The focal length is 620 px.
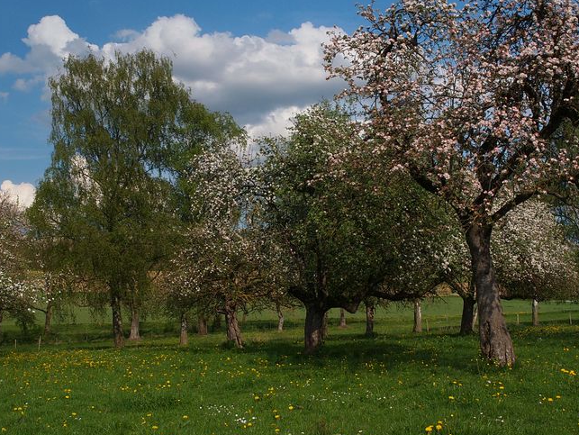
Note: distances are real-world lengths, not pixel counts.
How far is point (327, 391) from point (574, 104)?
11.1 m

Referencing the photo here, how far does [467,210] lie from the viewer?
1892 centimetres

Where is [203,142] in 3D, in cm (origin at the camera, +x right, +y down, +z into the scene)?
(-686, -600, 4942)

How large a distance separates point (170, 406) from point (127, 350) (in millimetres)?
24098

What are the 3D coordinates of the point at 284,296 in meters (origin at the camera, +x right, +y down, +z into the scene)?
(-0.23, 4.03, 31.32)

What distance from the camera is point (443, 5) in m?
19.8

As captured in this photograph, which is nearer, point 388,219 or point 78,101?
point 388,219

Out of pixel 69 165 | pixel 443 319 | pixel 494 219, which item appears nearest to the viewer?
pixel 494 219

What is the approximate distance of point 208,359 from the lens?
24.4 metres

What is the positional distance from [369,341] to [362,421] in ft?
73.8

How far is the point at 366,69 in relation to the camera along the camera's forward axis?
66.3 ft

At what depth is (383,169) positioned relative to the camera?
19.2 meters

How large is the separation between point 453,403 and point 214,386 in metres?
6.79

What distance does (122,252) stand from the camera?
40.2 m

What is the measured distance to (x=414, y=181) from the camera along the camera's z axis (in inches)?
867

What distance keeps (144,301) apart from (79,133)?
13.4 m

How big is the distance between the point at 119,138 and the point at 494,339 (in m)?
34.9

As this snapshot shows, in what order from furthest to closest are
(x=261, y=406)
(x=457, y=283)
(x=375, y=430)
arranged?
(x=457, y=283) → (x=261, y=406) → (x=375, y=430)

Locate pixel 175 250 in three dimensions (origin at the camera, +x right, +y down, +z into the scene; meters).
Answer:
(-7.49, 2.18, 40.40)

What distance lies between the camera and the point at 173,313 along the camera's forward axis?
179ft

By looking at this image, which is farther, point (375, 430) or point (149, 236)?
point (149, 236)

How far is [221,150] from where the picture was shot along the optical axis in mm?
30114

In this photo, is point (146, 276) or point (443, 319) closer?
point (146, 276)
